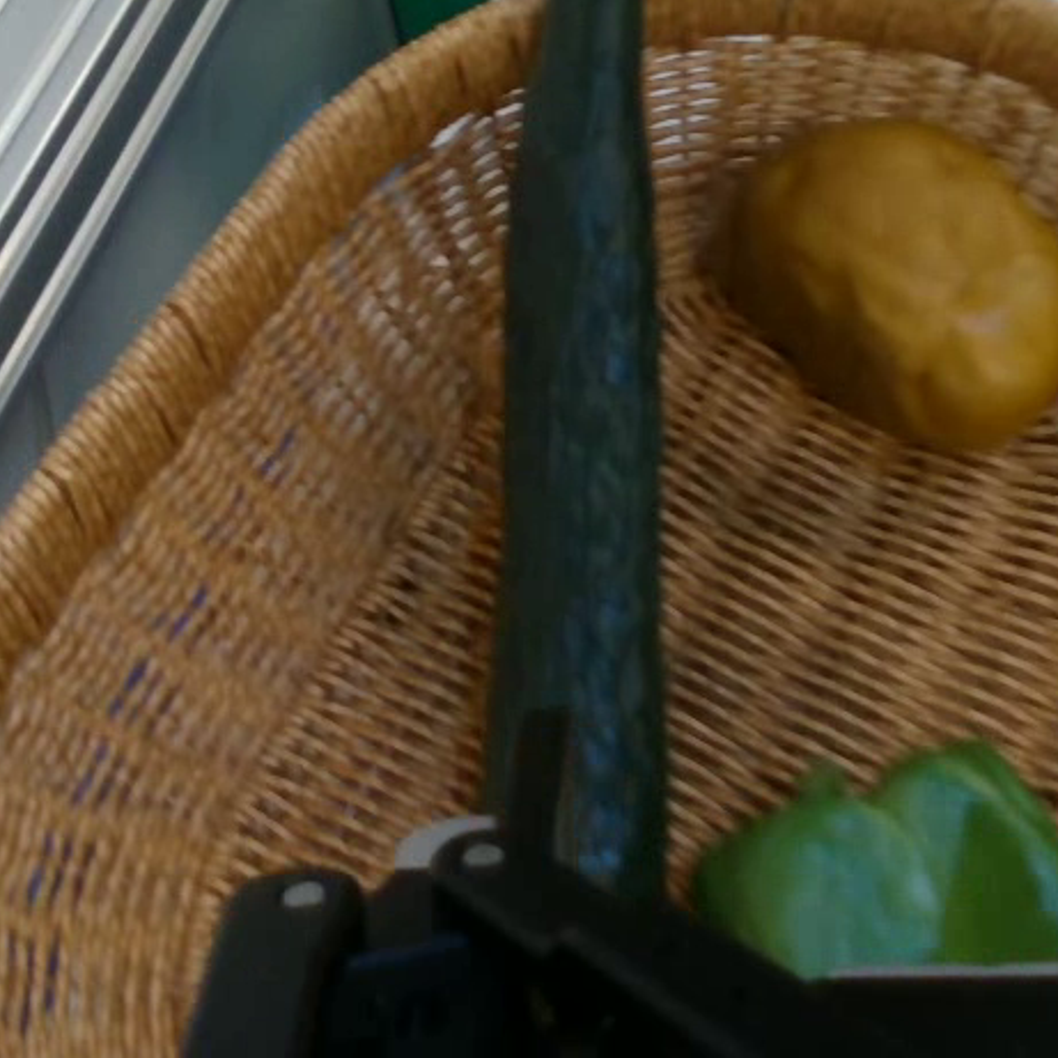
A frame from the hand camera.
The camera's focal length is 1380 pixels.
(1) Would the yellow fruit at (x=893, y=260) be left of centre in a horizontally flipped copy of this image?
Solution: yes
(2) If air were blown at the basket at (x=198, y=673) from the outside inward toward the photo's middle, which way would the basket at (x=198, y=673) be pushed, left or right?
Solution: right
